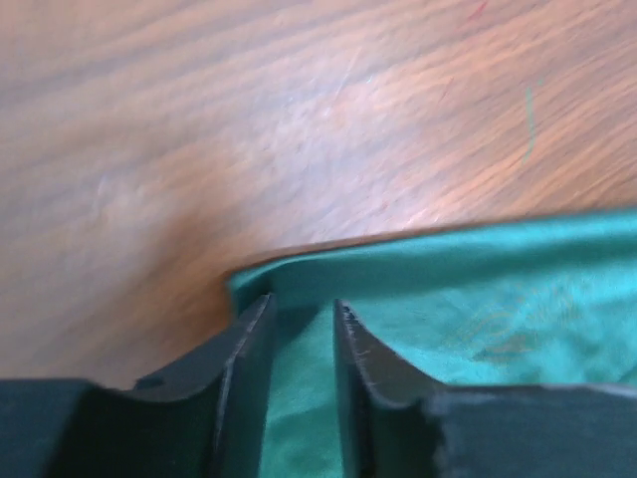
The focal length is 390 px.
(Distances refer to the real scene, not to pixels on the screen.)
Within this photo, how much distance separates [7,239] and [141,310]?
1.87 inches

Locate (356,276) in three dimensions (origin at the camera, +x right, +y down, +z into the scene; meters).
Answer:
(0.013, 0.014, 0.165)

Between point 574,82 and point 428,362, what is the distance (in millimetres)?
153

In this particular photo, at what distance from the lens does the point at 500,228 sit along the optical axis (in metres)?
0.18

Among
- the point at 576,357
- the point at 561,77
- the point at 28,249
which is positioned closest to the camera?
the point at 28,249

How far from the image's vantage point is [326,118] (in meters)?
0.15

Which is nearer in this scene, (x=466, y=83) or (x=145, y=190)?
(x=145, y=190)

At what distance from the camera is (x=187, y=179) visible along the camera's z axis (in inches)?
5.48

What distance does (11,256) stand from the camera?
126 mm

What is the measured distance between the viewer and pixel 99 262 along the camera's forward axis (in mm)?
134

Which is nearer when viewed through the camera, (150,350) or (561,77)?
(150,350)

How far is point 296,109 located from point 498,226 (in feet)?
0.36

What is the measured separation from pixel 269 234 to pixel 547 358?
16.6 cm

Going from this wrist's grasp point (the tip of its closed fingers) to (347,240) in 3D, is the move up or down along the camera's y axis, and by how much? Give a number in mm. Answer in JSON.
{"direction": "up", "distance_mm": 25}

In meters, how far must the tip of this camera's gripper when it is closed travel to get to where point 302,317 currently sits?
0.01

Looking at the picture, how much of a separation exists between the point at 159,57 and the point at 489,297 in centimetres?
17.4

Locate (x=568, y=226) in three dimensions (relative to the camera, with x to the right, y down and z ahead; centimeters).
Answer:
(12.4, -0.8, 19.6)

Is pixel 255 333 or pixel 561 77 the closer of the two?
pixel 255 333

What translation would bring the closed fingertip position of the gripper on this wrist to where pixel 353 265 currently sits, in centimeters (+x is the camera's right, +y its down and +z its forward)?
(2.0, -1.5, 1.5)

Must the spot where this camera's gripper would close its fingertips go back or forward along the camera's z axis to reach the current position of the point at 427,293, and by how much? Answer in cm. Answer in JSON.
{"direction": "forward", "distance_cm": 3.1}

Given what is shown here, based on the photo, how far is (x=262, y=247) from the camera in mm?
151

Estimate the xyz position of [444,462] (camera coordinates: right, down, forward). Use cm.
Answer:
(1.0, 1.8, 3.1)

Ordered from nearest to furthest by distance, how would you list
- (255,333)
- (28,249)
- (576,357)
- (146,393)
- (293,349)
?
1. (146,393)
2. (255,333)
3. (28,249)
4. (293,349)
5. (576,357)

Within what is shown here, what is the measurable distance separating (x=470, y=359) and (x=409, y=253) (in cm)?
6.7

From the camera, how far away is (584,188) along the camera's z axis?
19.9 centimetres

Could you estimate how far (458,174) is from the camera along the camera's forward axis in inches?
6.84

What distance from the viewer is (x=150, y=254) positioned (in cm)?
13.9
